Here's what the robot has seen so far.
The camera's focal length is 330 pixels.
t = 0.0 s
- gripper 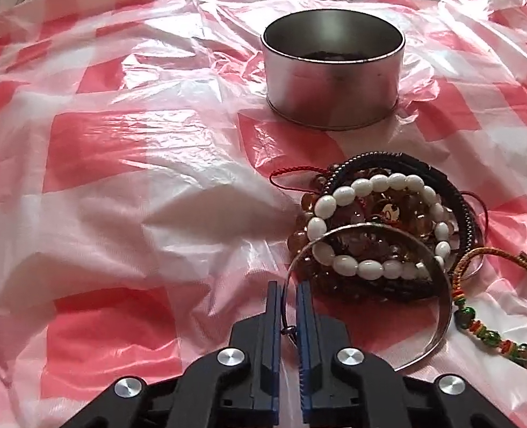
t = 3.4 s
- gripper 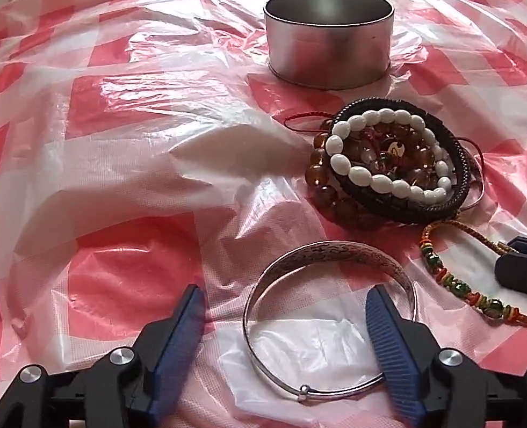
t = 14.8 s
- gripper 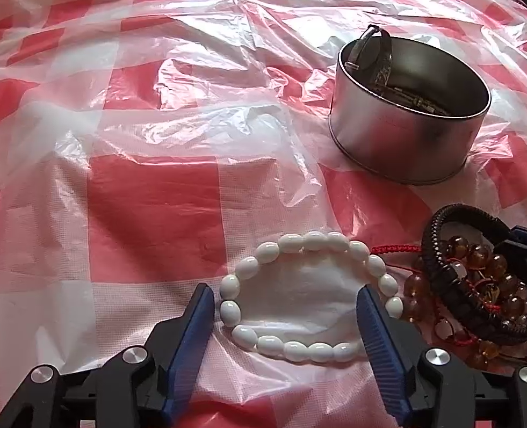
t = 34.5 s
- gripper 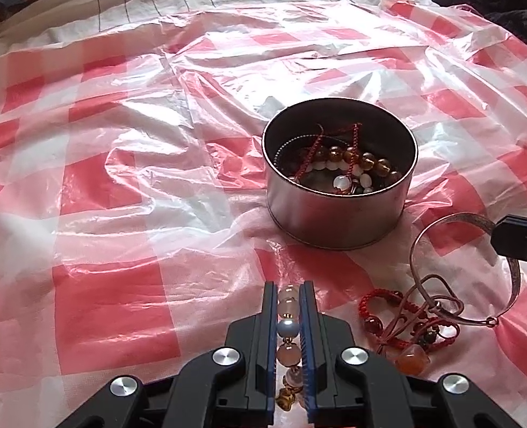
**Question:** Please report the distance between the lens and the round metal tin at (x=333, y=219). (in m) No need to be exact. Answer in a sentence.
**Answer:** The z-distance from the camera to the round metal tin at (x=333, y=219) is 0.18 m.

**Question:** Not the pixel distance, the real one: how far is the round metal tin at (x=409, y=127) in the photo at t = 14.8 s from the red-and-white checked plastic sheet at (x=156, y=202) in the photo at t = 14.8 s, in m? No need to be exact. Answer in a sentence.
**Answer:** A string stretched from the round metal tin at (x=409, y=127) in the photo at t = 14.8 s to the red-and-white checked plastic sheet at (x=156, y=202) in the photo at t = 14.8 s would measure 0.12 m.

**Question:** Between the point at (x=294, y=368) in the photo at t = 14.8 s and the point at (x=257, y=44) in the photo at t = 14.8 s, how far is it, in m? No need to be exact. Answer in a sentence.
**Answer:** The Euclidean distance from the point at (x=257, y=44) in the photo at t = 14.8 s to the point at (x=294, y=368) in the photo at t = 14.8 s measures 0.23 m.

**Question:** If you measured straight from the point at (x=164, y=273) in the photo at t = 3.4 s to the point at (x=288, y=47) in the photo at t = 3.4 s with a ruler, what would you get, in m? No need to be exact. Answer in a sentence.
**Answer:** The point at (x=164, y=273) in the photo at t = 3.4 s and the point at (x=288, y=47) in the photo at t = 3.4 s sit about 0.16 m from each other.

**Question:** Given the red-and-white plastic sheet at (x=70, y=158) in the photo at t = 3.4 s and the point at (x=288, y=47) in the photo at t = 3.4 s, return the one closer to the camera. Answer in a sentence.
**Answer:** Measured from the camera, the closer of the red-and-white plastic sheet at (x=70, y=158) in the photo at t = 3.4 s and the point at (x=288, y=47) in the photo at t = 3.4 s is the red-and-white plastic sheet at (x=70, y=158) in the photo at t = 3.4 s.

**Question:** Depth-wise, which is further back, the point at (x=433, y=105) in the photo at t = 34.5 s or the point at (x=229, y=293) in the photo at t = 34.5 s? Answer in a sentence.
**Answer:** Of the pair the point at (x=433, y=105) in the photo at t = 34.5 s and the point at (x=229, y=293) in the photo at t = 34.5 s, the one farther out is the point at (x=433, y=105) in the photo at t = 34.5 s.

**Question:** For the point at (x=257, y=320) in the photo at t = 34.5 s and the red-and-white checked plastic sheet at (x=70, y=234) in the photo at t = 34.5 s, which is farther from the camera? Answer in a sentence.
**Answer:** Comparing the red-and-white checked plastic sheet at (x=70, y=234) in the photo at t = 34.5 s and the point at (x=257, y=320) in the photo at t = 34.5 s, the more distant object is the red-and-white checked plastic sheet at (x=70, y=234) in the photo at t = 34.5 s.

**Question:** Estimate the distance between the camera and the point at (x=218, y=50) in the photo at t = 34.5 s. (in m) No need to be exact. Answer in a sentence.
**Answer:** The scene depth at the point at (x=218, y=50) in the photo at t = 34.5 s is 0.35 m.

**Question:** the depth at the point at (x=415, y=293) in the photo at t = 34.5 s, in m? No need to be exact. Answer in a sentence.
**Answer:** Seen from the camera, the point at (x=415, y=293) in the photo at t = 34.5 s lies at a depth of 0.17 m.

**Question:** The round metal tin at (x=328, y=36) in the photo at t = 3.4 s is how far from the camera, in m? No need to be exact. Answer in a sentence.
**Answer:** Looking through the camera, the round metal tin at (x=328, y=36) in the photo at t = 3.4 s is about 0.18 m away.

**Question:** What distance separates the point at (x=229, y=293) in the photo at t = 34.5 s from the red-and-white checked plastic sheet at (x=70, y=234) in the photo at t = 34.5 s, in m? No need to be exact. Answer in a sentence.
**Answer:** As the crow flies, the point at (x=229, y=293) in the photo at t = 34.5 s to the red-and-white checked plastic sheet at (x=70, y=234) in the photo at t = 34.5 s is 0.10 m.

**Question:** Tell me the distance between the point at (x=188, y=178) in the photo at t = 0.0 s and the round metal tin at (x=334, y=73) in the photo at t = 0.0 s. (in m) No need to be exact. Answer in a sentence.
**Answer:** In the real scene, the point at (x=188, y=178) in the photo at t = 0.0 s and the round metal tin at (x=334, y=73) in the photo at t = 0.0 s are separated by 0.10 m, point to point.

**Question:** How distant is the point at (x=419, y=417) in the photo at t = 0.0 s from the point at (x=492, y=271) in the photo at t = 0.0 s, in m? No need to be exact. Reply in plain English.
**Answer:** Straight-line distance, the point at (x=492, y=271) in the photo at t = 0.0 s to the point at (x=419, y=417) in the photo at t = 0.0 s: 0.12 m.

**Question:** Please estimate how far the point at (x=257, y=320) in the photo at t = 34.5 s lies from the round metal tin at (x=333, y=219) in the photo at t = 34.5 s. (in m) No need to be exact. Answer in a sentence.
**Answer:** Taking depth into account, the point at (x=257, y=320) in the photo at t = 34.5 s and the round metal tin at (x=333, y=219) in the photo at t = 34.5 s are 0.09 m apart.

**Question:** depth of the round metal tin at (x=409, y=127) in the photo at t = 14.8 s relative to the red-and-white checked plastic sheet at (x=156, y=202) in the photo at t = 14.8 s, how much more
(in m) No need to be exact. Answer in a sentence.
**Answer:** The depth gap between the red-and-white checked plastic sheet at (x=156, y=202) in the photo at t = 14.8 s and the farther round metal tin at (x=409, y=127) in the photo at t = 14.8 s is 0.03 m.

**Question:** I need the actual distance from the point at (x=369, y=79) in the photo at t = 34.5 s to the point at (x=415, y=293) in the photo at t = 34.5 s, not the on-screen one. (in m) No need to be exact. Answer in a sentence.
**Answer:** Taking depth into account, the point at (x=369, y=79) in the photo at t = 34.5 s and the point at (x=415, y=293) in the photo at t = 34.5 s are 0.24 m apart.

